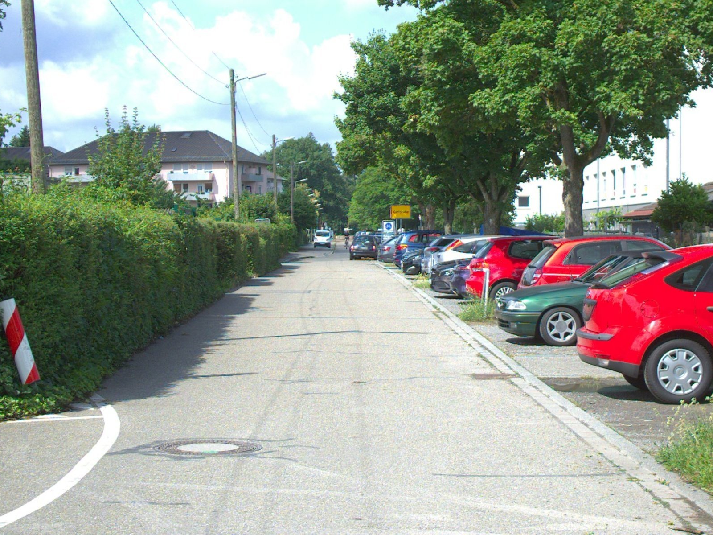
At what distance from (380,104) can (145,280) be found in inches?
929

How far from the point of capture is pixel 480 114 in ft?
95.9

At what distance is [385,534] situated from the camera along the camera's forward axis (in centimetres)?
797

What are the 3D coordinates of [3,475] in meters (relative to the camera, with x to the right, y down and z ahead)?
(-2.25, 1.32, 9.74)

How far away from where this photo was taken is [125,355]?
1743 centimetres

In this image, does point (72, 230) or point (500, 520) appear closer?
point (500, 520)

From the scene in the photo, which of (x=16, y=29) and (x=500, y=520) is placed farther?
(x=16, y=29)

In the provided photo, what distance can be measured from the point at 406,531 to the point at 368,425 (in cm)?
441

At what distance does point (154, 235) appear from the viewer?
20.2 m

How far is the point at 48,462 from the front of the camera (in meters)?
10.3

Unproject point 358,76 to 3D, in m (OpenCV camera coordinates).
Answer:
(0.05, -5.49, 44.31)

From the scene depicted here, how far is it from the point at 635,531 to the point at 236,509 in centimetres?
220

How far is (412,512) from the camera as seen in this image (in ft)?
28.0

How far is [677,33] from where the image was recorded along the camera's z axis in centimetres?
2294

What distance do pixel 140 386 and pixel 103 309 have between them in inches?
43.8

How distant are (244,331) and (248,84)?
34.3 meters

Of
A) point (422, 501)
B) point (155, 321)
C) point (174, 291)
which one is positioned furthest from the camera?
point (174, 291)

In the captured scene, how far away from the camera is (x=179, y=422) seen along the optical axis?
41.2 feet

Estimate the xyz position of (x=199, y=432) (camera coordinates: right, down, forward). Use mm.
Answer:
(-1222, 1278, 11912)

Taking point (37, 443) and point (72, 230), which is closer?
point (37, 443)

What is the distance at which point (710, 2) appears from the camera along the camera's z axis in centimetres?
2442

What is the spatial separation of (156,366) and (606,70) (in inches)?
381

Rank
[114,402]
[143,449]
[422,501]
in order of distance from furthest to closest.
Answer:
[114,402] > [143,449] > [422,501]
